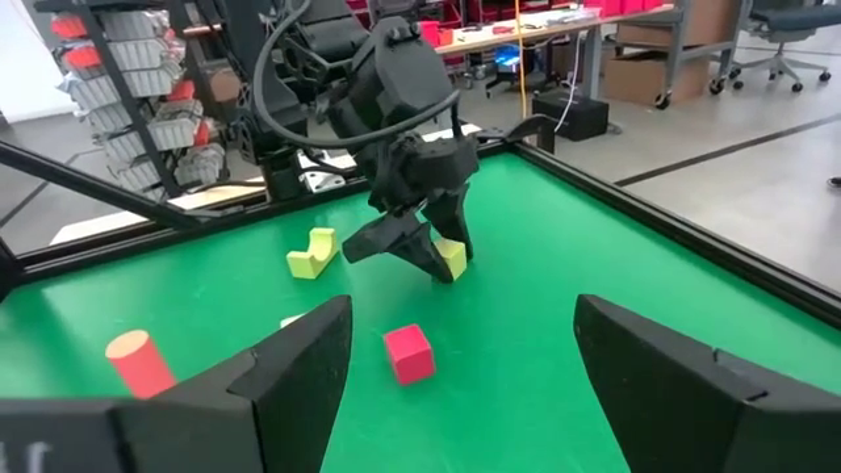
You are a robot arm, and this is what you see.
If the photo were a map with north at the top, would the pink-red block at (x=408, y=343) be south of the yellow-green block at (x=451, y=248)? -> yes
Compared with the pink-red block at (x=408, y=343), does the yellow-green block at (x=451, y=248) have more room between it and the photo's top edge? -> no
